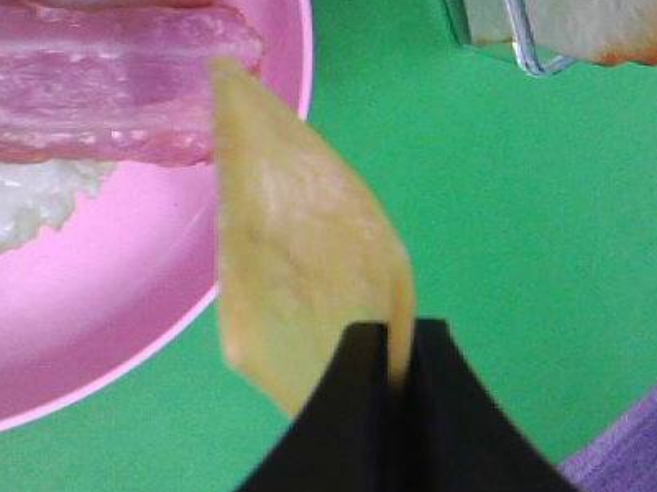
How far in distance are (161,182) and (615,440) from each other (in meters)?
1.553

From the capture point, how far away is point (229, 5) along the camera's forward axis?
0.859ft

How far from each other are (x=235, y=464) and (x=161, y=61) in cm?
16.5

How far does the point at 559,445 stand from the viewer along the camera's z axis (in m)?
0.422

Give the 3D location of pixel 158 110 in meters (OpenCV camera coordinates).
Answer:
(-0.050, -0.040, 0.239)

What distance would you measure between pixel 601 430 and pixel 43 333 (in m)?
0.301

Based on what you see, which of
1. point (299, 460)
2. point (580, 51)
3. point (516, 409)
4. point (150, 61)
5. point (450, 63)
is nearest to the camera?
point (299, 460)

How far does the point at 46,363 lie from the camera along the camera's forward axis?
0.256m

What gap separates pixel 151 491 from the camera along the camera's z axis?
1.016ft

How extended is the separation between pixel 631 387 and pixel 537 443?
70 millimetres

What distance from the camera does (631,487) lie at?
5.582 ft

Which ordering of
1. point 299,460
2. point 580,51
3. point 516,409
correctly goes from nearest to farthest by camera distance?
point 299,460 < point 580,51 < point 516,409

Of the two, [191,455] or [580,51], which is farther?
[191,455]

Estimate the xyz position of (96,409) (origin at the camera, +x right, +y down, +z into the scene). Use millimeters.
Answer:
(-78, 55, 291)

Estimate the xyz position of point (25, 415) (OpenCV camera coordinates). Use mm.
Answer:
(-85, 47, 243)

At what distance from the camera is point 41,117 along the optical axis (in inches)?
8.93

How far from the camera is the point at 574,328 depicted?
0.406 metres

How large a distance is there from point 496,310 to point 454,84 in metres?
0.110

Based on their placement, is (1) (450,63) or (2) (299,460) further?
(1) (450,63)

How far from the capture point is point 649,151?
15.81 inches

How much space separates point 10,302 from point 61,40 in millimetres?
85

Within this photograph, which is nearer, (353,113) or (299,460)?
(299,460)

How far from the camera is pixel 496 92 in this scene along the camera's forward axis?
34.2 centimetres
